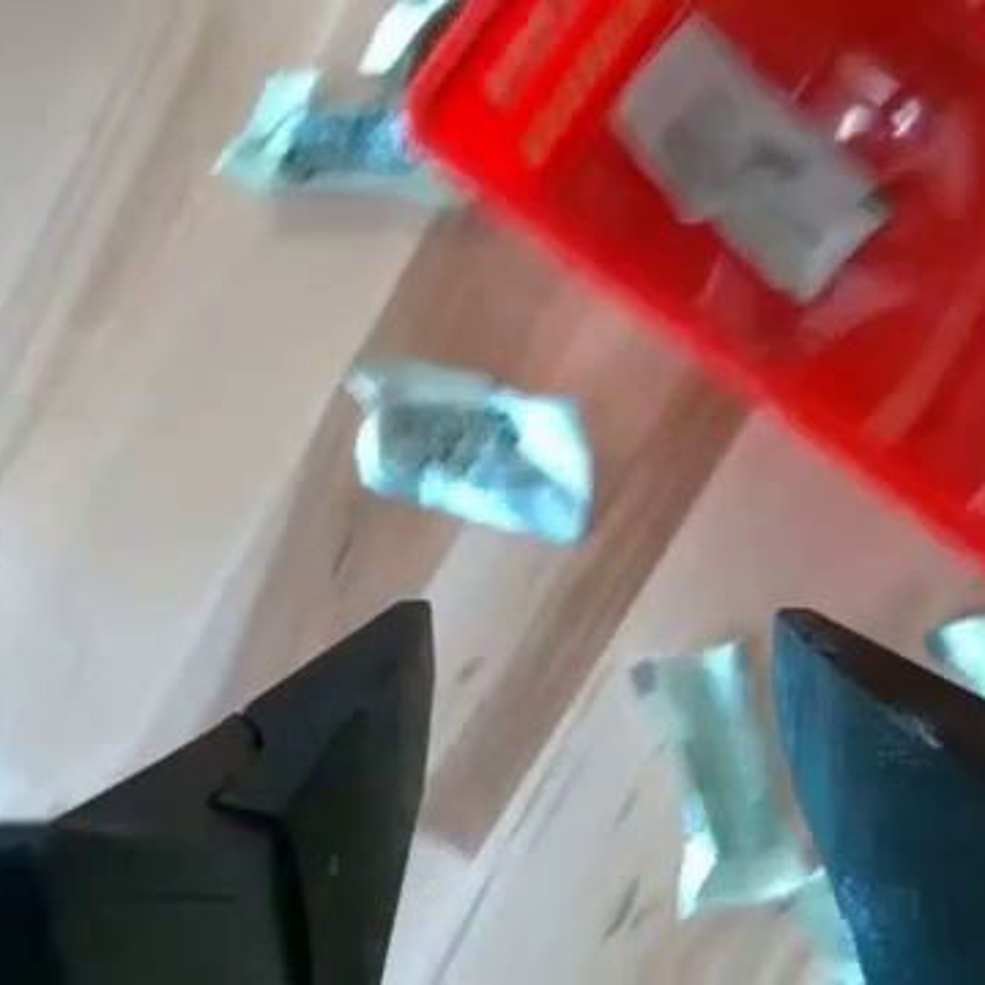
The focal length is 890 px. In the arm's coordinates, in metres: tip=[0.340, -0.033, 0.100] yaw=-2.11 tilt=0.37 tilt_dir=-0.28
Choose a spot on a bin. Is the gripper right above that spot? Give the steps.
Bin: at (937, 357)
Where the gripper would land: (622, 587)
Gap right in the picture ≈ 0.070 m
Gap up in the picture ≈ 0.052 m
Picture right, in the arm's axes = (cos(yaw), sin(yaw)) = (cos(-2.11), sin(-2.11)) = (-0.513, -0.858)
Picture up, in the arm's axes = (-sin(yaw), cos(yaw)) = (0.858, -0.513)
Move = gap right * picture right + gap up * picture up = 0.070 * (-0.513, -0.858) + 0.052 * (0.858, -0.513) = (0.009, -0.087) m
New position = tip + move = (0.340, -0.033) + (0.009, -0.087) = (0.349, -0.120) m
Length of the move = sqrt(0.009^2 + (-0.087)^2) = 0.087 m
Lined up (within 0.02 m)? 0.087 >= 0.02, so no
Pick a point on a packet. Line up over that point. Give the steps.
Packet: at (753, 181)
Where the gripper would land: (622, 587)
Gap right in the picture ≈ 0.031 m
Gap up in the picture ≈ 0.093 m
Picture right, in the arm's axes = (cos(yaw), sin(yaw)) = (cos(-2.11), sin(-2.11)) = (-0.513, -0.858)
Picture up, in the arm's axes = (-sin(yaw), cos(yaw)) = (0.858, -0.513)
Move = gap right * picture right + gap up * picture up = 0.031 * (-0.513, -0.858) + 0.093 * (0.858, -0.513) = (0.064, -0.074) m
New position = tip + move = (0.340, -0.033) + (0.064, -0.074) = (0.404, -0.107) m
Length of the move = sqrt(0.064^2 + (-0.074)^2) = 0.098 m
Lined up before the move (within 0.02 m)? 0.098 >= 0.02, so no
